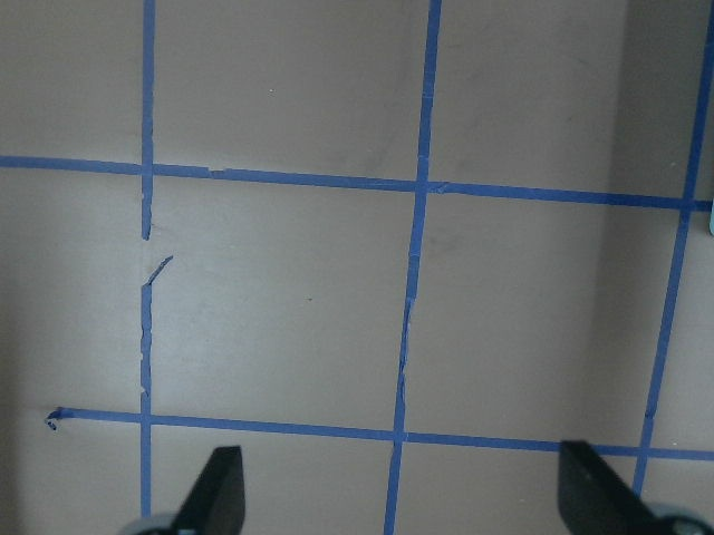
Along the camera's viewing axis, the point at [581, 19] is 437 millimetres out.
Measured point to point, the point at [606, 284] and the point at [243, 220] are 338 millimetres apart.
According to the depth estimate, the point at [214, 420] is 501 millimetres from the camera.
